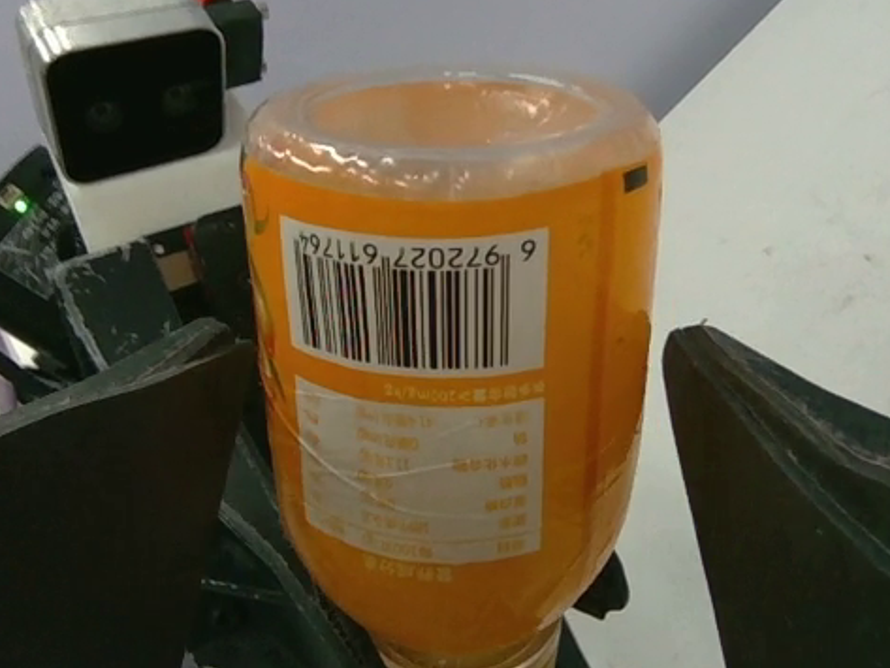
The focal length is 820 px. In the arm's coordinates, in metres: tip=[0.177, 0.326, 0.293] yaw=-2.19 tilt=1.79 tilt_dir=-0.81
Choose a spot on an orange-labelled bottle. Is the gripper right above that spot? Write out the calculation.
Orange-labelled bottle: pixel (450, 190)
Spot straight below the gripper: below the picture
Error right in the picture ≈ 0.033 m
Error up in the picture ≈ -0.032 m (as if seen from straight overhead; perspective puts the point's pixel above the landing spot)
Picture right, in the arm's axes = (cos(yaw), sin(yaw)) = (cos(-2.19), sin(-2.19)) = (-0.580, -0.814)
Picture up, in the arm's axes = (-sin(yaw), cos(yaw)) = (0.814, -0.580)
Move = error right * picture right + error up * picture up = 0.033 * (-0.580, -0.814) + (-0.032) * (0.814, -0.580) = (-0.045, -0.008) m
Target = tip + move = (0.177, 0.326) + (-0.045, -0.008) = (0.132, 0.318) m
Distance to move = sqrt((-0.045)^2 + (-0.008)^2) = 0.046 m
Lined up (within 0.02 m)? 0.046 >= 0.02, so no
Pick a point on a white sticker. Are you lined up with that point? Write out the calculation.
White sticker: pixel (424, 473)
Spot straight below the gripper: below the picture
Error right in the picture ≈ 0.005 m
Error up in the picture ≈ -0.041 m (as if seen from straight overhead; perspective puts the point's pixel above the landing spot)
Picture right, in the arm's axes = (cos(yaw), sin(yaw)) = (cos(-2.19), sin(-2.19)) = (-0.580, -0.814)
Picture up, in the arm's axes = (-sin(yaw), cos(yaw)) = (0.814, -0.580)
Move = error right * picture right + error up * picture up = 0.005 * (-0.580, -0.814) + (-0.041) * (0.814, -0.580) = (-0.036, 0.020) m
Target = tip + move = (0.177, 0.326) + (-0.036, 0.020) = (0.141, 0.346) m
Distance to move = sqrt((-0.036)^2 + 0.020^2) = 0.041 m
Lined up (within 0.02 m)? 0.041 >= 0.02, so no
